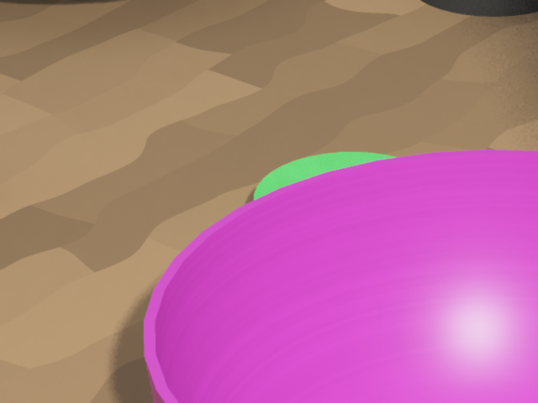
The camera sees the spot at (243, 48) at a depth of 36 in.
The distance between the lens and the spot at (443, 30) is 37 in.
Between the spot at (145, 78) and the spot at (466, 340), the greater distance from the camera belongs to the spot at (145, 78).
